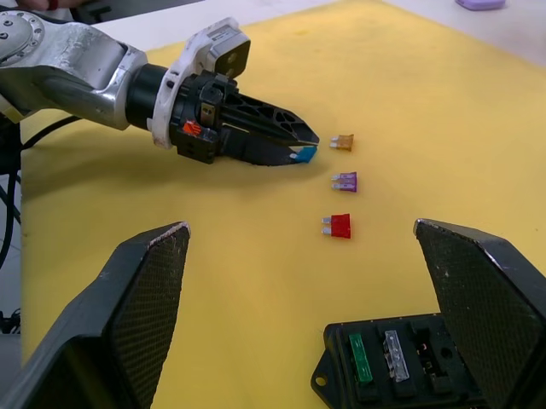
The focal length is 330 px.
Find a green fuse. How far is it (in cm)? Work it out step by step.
Pixel: (360, 356)
Opposite edges: (354, 334), (366, 383)
Size in pixels = sqrt((366 - 354)^2 + (383 - 334)^2) = 50 px
Real size: about 2.3 cm
Depth = focal length * real size / size in pixels = 330 * 2.3 / 50 = 15.2 cm
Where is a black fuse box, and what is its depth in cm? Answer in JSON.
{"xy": [380, 365], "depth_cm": 15.8}
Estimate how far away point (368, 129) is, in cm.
31.5
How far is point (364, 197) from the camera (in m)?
0.26
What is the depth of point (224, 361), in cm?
18.0
